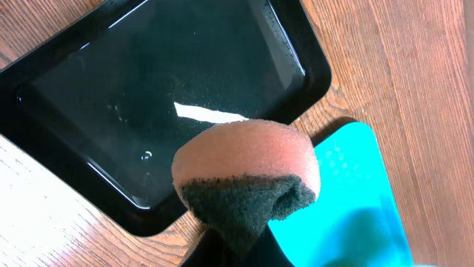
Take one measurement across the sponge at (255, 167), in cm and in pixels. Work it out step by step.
Actual span ≈ 4.4 cm
Endpoints: (195, 215), (299, 133)
Apparent span = √((299 - 195)² + (215 - 133)²) = 132 px
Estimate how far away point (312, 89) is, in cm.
28.6
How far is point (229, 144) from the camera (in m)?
0.073
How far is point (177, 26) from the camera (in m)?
0.235
